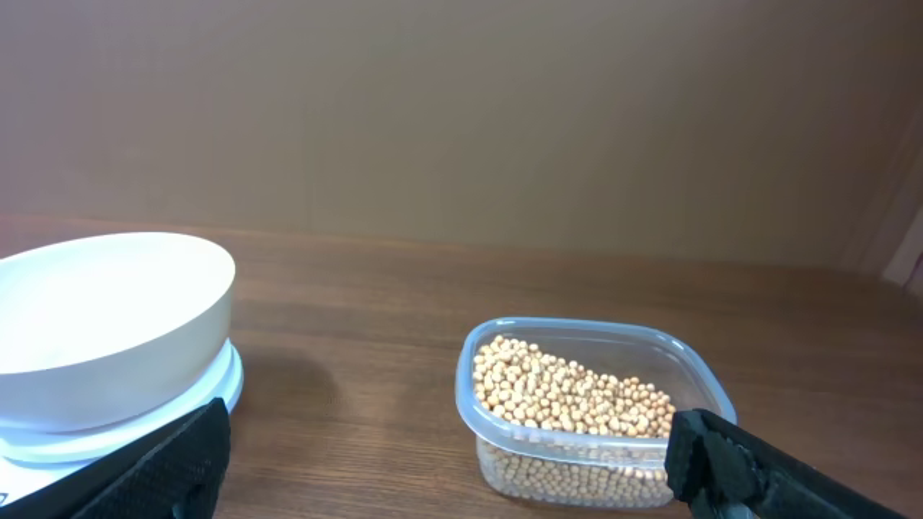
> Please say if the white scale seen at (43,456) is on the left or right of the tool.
Pretty sure it's left.
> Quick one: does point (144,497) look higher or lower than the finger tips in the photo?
Point (144,497) is lower in the photo.
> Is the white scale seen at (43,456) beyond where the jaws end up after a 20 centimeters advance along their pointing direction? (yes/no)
no
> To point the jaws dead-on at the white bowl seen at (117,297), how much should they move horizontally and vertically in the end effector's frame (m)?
Go 0.266 meters to the left and 0.107 meters down.
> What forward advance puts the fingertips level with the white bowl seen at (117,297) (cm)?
About 24.2 centimeters along the axis.
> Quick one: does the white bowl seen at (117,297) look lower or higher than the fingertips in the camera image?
In the camera image, the white bowl seen at (117,297) appears higher than the fingertips.
